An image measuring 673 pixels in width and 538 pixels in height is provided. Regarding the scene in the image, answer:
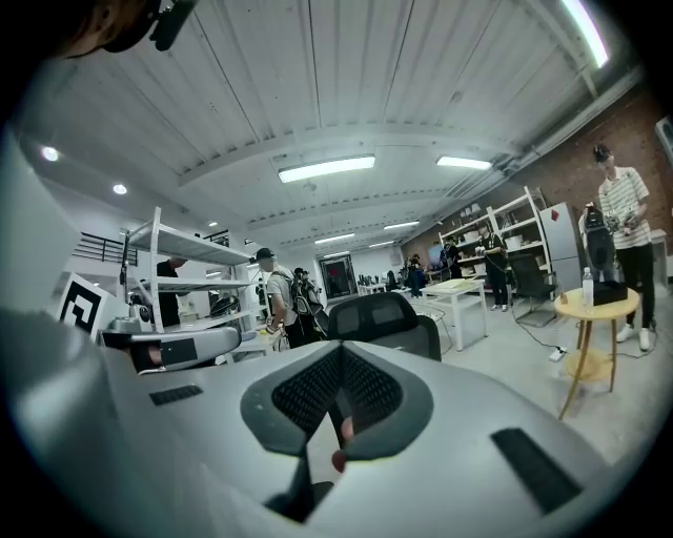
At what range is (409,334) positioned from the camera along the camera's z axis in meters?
0.587

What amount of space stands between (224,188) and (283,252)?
119.38 inches

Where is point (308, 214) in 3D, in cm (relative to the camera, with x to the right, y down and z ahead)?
(-71.2, -110.4, 346.5)

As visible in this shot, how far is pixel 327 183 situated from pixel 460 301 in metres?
2.836

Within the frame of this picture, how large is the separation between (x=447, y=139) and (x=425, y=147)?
459mm

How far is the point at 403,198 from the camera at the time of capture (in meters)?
3.520

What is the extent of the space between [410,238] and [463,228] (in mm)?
1887

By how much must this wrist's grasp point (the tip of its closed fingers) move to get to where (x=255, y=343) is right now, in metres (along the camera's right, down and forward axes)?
(-0.844, 0.745, 1.270)

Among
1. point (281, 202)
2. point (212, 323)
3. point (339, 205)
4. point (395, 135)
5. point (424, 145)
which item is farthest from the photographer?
point (339, 205)

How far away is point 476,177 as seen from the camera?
2.586 m

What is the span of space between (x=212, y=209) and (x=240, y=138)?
172.6 centimetres

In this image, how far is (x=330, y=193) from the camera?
307.1 centimetres

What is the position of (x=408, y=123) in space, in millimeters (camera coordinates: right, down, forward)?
(871, -1786, 1529)

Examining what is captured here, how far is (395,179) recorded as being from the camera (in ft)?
9.437

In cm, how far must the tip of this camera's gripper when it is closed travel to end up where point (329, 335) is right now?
45.8

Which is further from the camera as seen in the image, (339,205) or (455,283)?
(339,205)

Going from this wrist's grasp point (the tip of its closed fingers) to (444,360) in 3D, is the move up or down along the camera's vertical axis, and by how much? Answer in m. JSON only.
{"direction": "down", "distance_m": 1.110}

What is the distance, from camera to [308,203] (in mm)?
3260

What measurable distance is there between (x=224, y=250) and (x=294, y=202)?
176.9 centimetres

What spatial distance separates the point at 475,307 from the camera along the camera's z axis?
267.2 cm

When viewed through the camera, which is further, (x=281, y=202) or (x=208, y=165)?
(x=281, y=202)

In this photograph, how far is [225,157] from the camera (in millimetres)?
1466

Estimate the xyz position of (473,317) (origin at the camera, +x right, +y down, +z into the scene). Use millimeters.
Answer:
(2420, 988, 2284)

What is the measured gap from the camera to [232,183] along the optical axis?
6.648ft

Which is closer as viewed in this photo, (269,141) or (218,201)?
(269,141)

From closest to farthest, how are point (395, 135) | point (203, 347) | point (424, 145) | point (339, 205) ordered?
point (203, 347)
point (395, 135)
point (424, 145)
point (339, 205)

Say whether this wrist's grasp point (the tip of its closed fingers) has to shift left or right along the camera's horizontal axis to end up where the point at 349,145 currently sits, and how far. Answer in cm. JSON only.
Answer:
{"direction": "right", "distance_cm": 13.7}
